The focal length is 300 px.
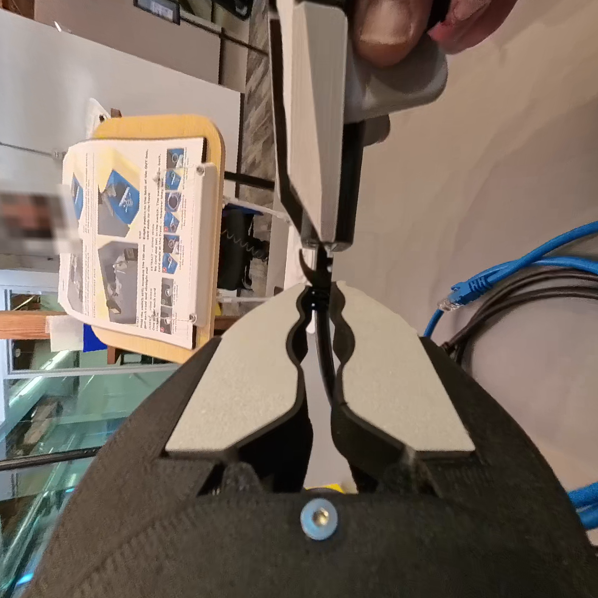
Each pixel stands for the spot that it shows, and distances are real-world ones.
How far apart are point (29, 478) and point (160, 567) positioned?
5.451 meters

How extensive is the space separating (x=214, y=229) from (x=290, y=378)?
1.236 feet

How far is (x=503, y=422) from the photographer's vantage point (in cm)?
6.4

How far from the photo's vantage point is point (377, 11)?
91 mm

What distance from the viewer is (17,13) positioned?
5.165 metres

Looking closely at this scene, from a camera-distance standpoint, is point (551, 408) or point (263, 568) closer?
point (263, 568)

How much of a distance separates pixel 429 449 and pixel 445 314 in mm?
211

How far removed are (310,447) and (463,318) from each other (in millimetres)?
340

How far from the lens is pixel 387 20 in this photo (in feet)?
0.297

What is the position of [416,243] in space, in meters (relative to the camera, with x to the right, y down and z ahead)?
(0.112, -0.053, 0.282)

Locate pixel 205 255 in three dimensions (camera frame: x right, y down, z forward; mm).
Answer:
(-122, -57, 416)

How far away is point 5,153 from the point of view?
3743 mm

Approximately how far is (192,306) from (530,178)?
382 millimetres

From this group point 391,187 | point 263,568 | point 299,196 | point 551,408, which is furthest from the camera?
point 391,187

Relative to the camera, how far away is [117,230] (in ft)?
1.583

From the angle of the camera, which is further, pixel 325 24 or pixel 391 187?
pixel 391 187

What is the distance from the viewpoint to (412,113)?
0.297m

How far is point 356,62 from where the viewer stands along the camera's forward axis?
0.100 metres

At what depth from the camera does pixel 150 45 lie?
4.490m

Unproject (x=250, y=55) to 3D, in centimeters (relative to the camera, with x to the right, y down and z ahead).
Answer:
(-64.0, -334.5, 437.3)

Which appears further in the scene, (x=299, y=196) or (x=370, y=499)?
(x=299, y=196)

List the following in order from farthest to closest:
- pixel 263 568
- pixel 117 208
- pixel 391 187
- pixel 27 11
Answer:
pixel 27 11 > pixel 117 208 > pixel 391 187 > pixel 263 568

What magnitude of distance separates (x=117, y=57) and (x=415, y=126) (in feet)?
16.863
